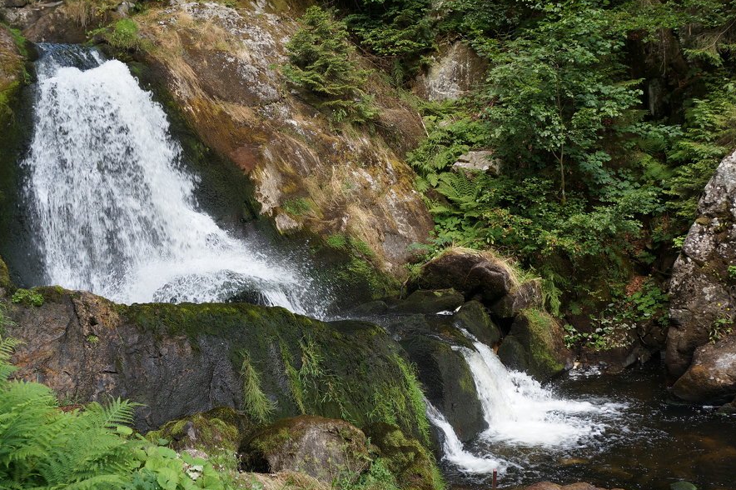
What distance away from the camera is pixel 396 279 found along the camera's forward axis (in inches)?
431

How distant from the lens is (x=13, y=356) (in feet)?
17.0

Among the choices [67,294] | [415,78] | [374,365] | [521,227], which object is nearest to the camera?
[67,294]

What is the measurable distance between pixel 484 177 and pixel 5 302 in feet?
30.0

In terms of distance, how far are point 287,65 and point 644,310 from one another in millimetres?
8691

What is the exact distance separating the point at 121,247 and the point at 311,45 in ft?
20.1

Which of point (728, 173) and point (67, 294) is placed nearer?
point (67, 294)

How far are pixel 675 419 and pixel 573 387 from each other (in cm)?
158

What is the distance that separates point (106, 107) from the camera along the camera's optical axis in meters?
9.64

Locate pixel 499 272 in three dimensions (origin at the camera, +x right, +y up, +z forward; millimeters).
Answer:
(2262, -484, 10091)

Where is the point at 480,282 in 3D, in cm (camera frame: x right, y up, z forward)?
(196, -66, 1019)

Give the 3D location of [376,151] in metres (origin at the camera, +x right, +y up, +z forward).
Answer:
(0.18, 2.03, 12.63)

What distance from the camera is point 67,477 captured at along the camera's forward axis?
7.79 feet

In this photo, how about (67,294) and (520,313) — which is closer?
(67,294)

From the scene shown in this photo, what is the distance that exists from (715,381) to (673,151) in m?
4.59

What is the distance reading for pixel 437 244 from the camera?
11414 millimetres

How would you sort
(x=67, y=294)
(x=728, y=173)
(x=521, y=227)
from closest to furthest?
(x=67, y=294), (x=728, y=173), (x=521, y=227)

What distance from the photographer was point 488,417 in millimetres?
8207

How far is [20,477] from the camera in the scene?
2.31 metres

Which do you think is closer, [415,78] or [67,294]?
[67,294]

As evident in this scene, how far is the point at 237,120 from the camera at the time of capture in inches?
444

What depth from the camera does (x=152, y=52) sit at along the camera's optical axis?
11266 mm

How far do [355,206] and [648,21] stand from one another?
6.70 metres
